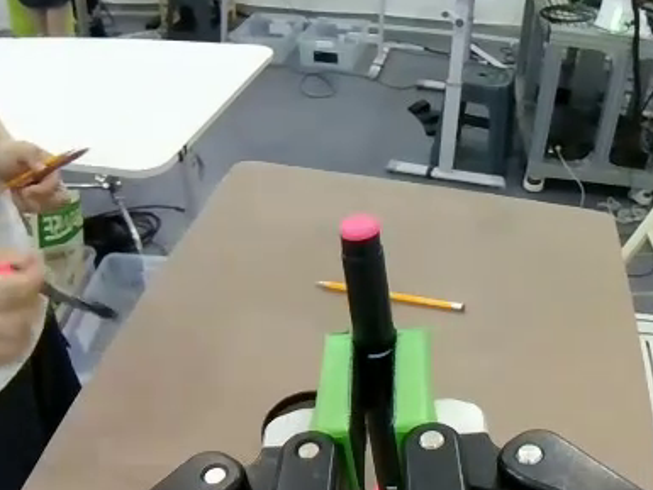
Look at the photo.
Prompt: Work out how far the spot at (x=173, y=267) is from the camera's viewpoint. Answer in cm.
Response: 77.7 centimeters

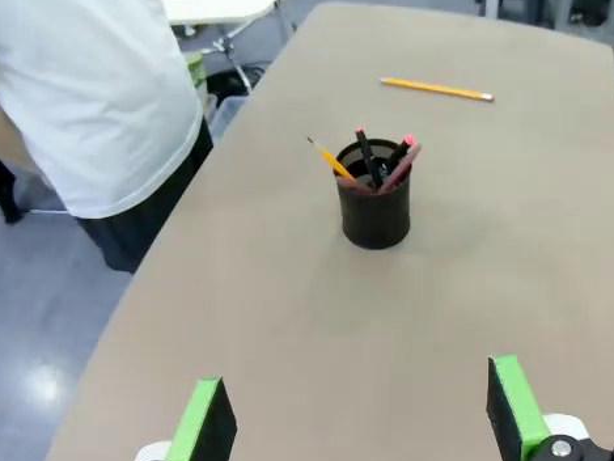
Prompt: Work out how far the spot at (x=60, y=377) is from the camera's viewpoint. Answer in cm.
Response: 154.7 centimeters

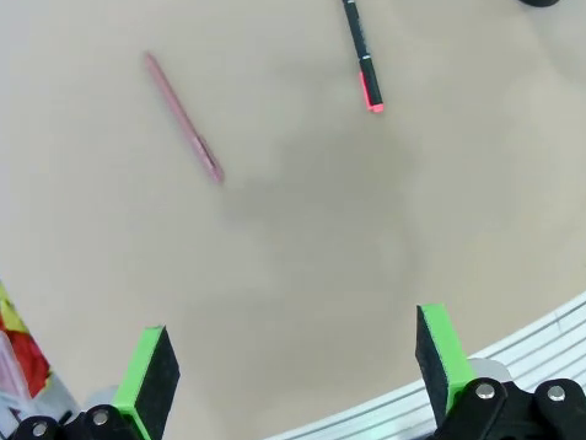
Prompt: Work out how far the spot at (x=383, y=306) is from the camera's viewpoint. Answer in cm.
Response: 42.7 centimeters

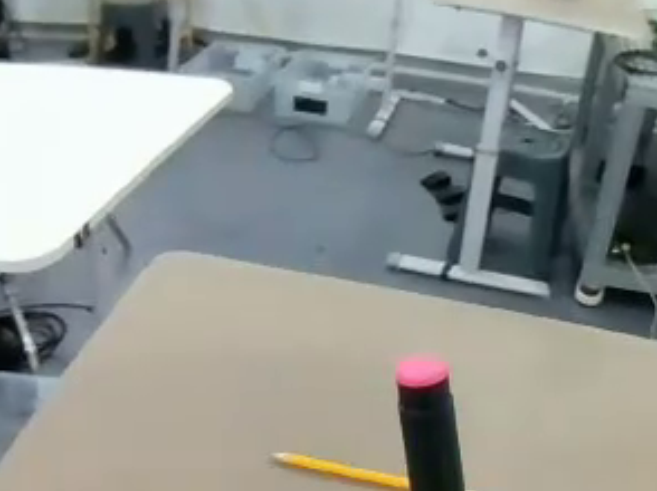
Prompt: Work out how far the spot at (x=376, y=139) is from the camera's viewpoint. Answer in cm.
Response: 349.9 centimeters

